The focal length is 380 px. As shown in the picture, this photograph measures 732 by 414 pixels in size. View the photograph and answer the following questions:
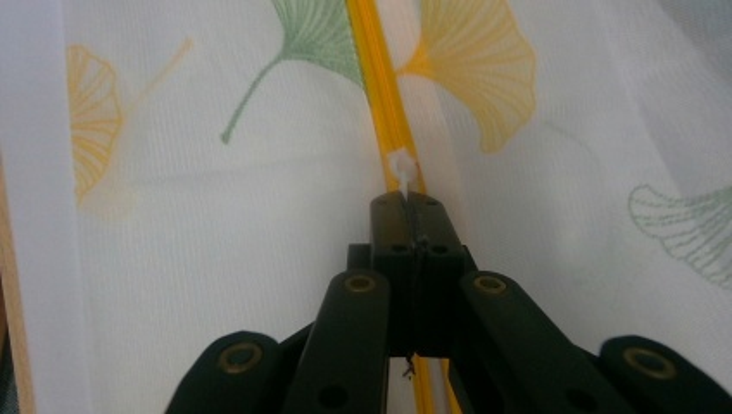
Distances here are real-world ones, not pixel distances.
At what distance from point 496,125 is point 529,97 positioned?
0.02 m

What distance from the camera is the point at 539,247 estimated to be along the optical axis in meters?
0.13

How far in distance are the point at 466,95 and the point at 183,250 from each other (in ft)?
0.36

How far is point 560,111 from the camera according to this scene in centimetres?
13.2

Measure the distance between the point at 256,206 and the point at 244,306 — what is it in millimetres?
33

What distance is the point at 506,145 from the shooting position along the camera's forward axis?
0.13 metres

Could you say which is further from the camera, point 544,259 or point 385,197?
point 544,259

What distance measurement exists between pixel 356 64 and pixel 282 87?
3.0 cm

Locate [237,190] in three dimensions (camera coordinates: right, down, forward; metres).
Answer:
(-0.043, -0.006, 0.127)

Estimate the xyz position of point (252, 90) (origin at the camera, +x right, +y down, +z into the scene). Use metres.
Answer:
(-0.038, -0.040, 0.128)

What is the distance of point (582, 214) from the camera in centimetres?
12.9

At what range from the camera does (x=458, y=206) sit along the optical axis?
11.7cm

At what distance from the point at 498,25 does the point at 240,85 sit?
93 millimetres

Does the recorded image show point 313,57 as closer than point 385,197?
No

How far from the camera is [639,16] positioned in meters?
0.14

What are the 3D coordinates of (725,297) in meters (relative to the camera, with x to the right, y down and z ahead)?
(0.123, 0.031, 0.127)

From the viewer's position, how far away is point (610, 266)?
128 millimetres

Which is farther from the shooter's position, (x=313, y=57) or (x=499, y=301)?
(x=313, y=57)

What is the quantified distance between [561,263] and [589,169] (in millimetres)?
34

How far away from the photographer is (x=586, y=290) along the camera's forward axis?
0.13 metres

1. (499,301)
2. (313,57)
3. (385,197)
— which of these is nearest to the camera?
(499,301)

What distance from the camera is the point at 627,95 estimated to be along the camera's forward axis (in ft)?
0.44

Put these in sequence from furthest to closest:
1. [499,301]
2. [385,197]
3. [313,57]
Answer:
[313,57], [385,197], [499,301]
